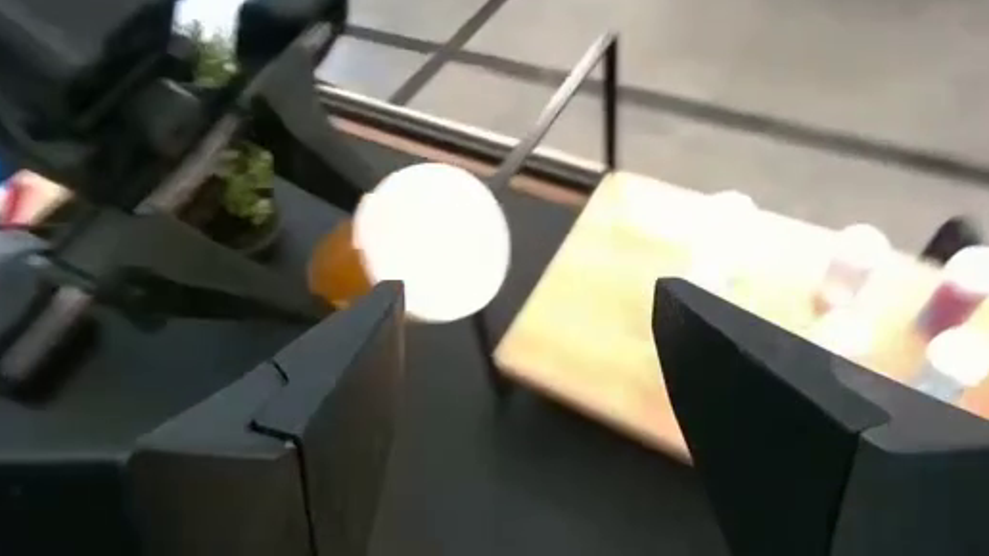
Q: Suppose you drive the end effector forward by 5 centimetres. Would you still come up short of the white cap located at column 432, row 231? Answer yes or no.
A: Yes
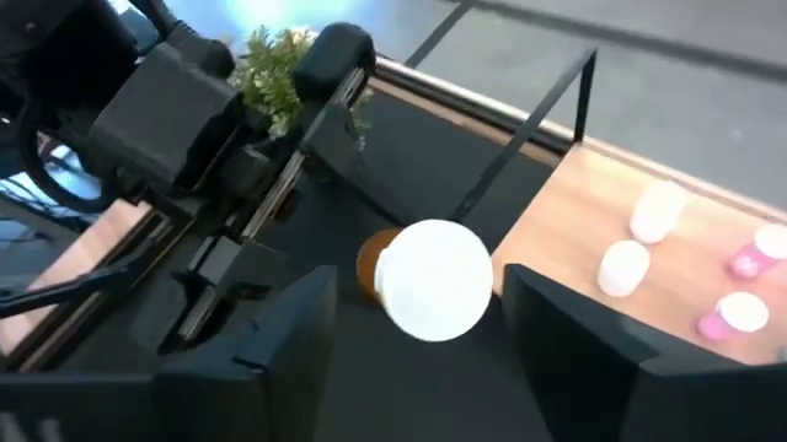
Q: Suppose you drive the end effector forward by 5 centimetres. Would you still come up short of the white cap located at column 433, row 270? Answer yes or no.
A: No
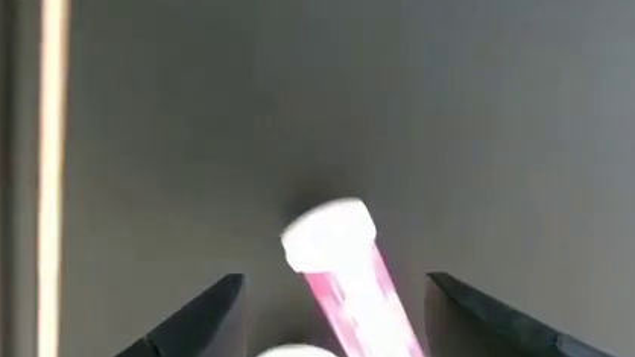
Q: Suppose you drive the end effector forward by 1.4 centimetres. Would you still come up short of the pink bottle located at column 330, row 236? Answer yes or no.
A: Yes
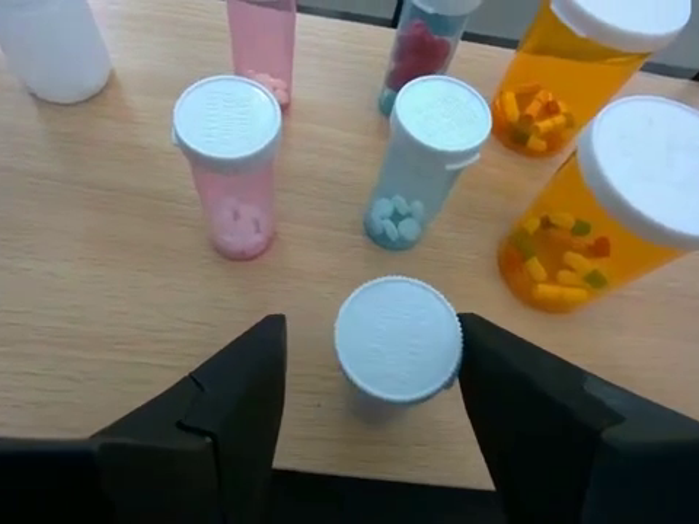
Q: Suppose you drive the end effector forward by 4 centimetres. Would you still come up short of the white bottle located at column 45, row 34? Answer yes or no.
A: Yes
